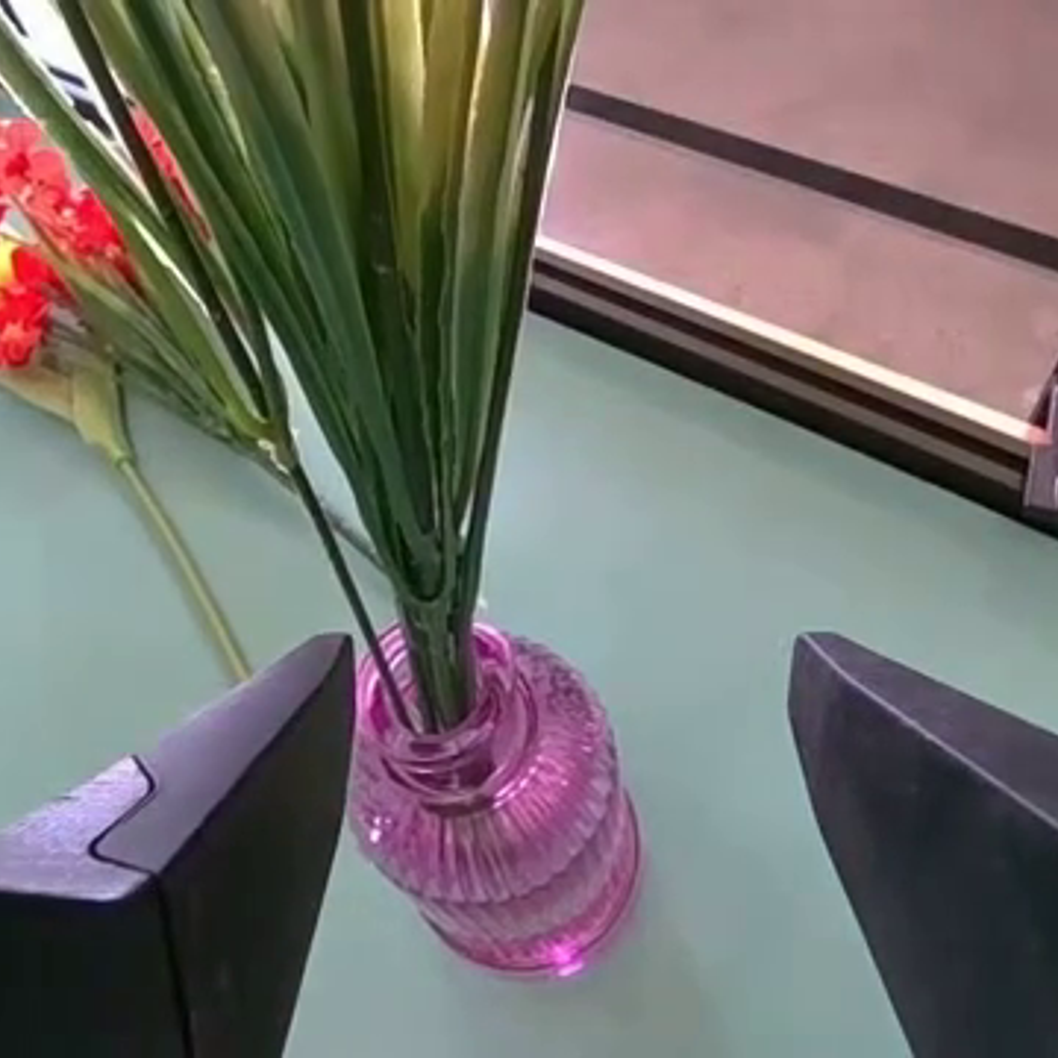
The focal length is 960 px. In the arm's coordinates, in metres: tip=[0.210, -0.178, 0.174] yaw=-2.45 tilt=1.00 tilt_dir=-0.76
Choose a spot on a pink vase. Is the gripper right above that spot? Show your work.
Pink vase: at (489, 809)
Going straight down, the gripper lands at: (665, 985)
Error right in the picture ~ -0.028 m
Error up in the picture ~ 0.014 m
Picture right, in the arm's axes = (cos(yaw), sin(yaw)) = (cos(-2.45), sin(-2.45)) = (-0.770, -0.638)
Picture up, in the arm's axes = (-sin(yaw), cos(yaw)) = (0.638, -0.770)
Move = error right * picture right + error up * picture up = -0.028 * (-0.770, -0.638) + 0.014 * (0.638, -0.770) = (0.030, 0.007) m
Target = tip + move = (0.210, -0.178) + (0.030, 0.007) = (0.240, -0.171) m
Distance to move = sqrt(0.030**2 + 0.007**2) = 0.031 m
Lined up (within 0.02 m)? 0.031 >= 0.02, so no
